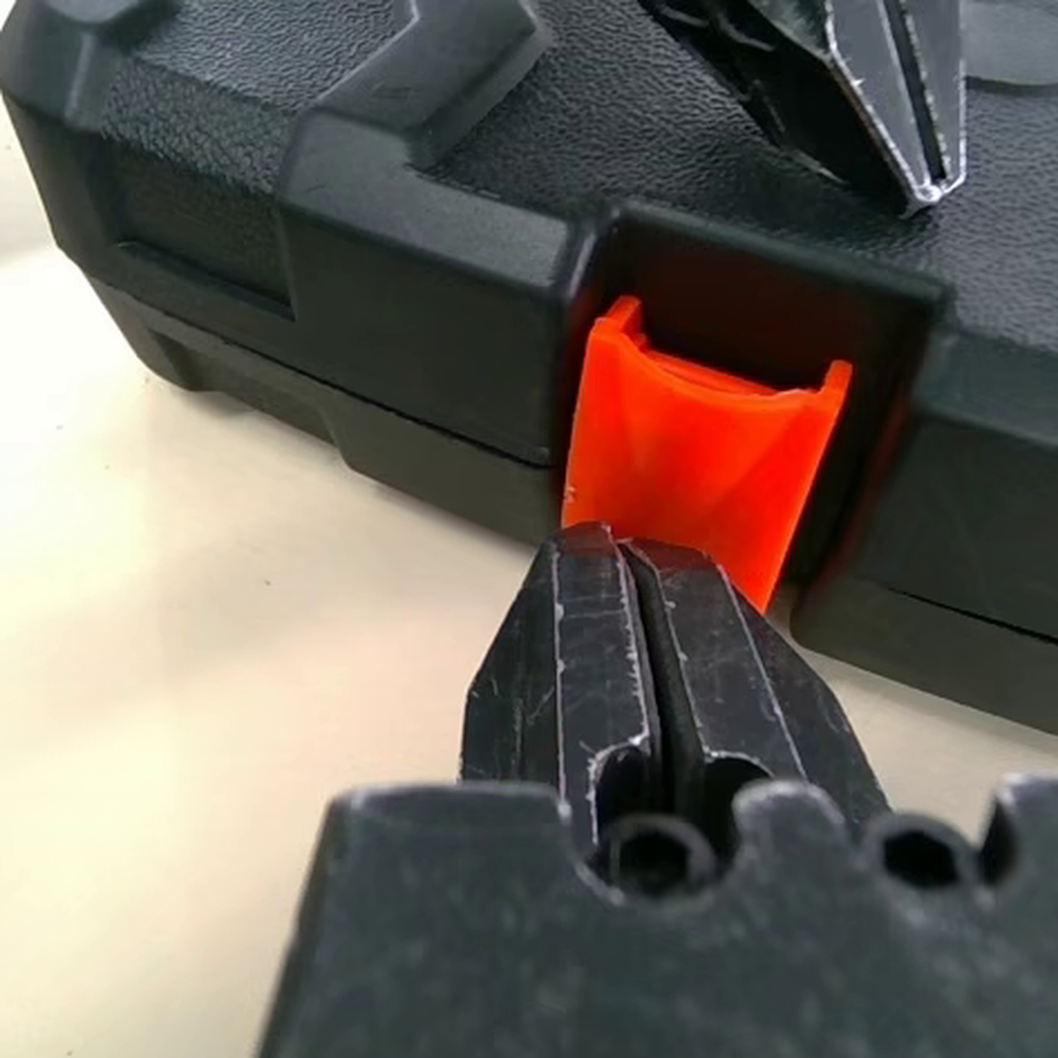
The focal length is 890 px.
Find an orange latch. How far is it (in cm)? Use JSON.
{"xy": [696, 457], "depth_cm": 9.9}
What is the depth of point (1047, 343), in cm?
8.6
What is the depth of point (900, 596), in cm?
10.7
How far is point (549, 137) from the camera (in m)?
0.106
